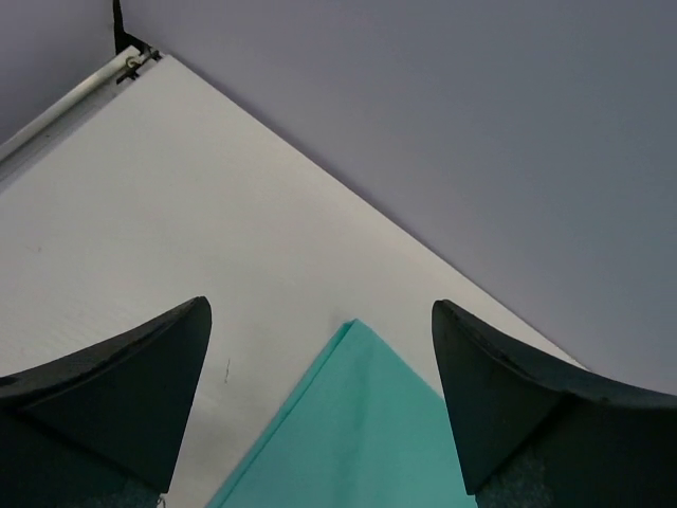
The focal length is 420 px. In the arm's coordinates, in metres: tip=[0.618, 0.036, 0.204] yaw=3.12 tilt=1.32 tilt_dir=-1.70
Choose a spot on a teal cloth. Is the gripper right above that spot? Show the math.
Teal cloth: at (361, 438)
Going straight down, the gripper lands at: (232, 371)
Gap right in the image: about 0.102 m
Gap up in the image: about -0.043 m
Image right, in the arm's axes = (cos(yaw), sin(yaw)) = (cos(3.12), sin(3.12)) = (-1.000, 0.022)
Image up, in the arm's axes = (-sin(yaw), cos(yaw)) = (-0.022, -1.000)
Move = gap right * image right + gap up * image up = 0.102 * (-1.000, 0.022) + (-0.043) * (-0.022, -1.000) = (-0.101, 0.045) m
New position = tip + move = (0.618, 0.036) + (-0.101, 0.045) = (0.517, 0.081) m
Distance to move = sqrt((-0.101)^2 + 0.045^2) = 0.111 m
Lined up (within 0.02 m)? 0.111 >= 0.02, so no
